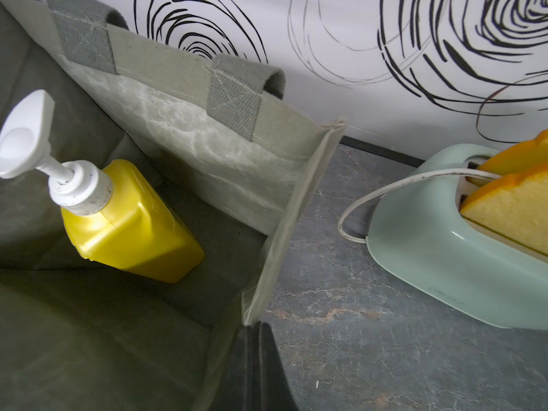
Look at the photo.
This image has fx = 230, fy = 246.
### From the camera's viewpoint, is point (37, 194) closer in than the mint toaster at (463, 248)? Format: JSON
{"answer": true}

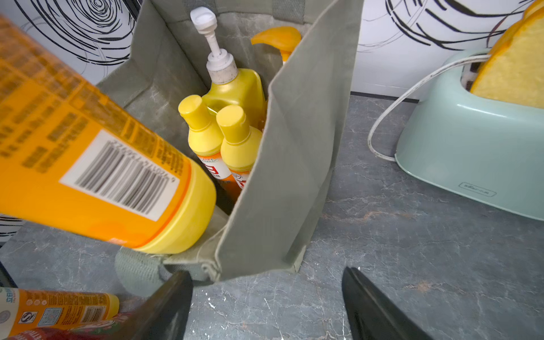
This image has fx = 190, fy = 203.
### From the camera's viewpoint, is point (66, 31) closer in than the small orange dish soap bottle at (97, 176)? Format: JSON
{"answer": false}

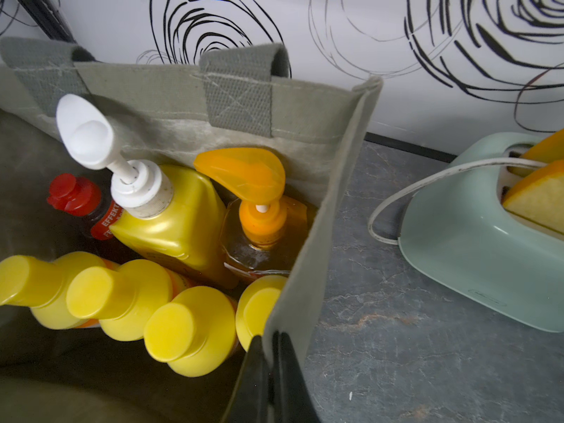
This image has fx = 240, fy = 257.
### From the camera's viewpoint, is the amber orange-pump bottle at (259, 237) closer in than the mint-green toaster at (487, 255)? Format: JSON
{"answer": true}

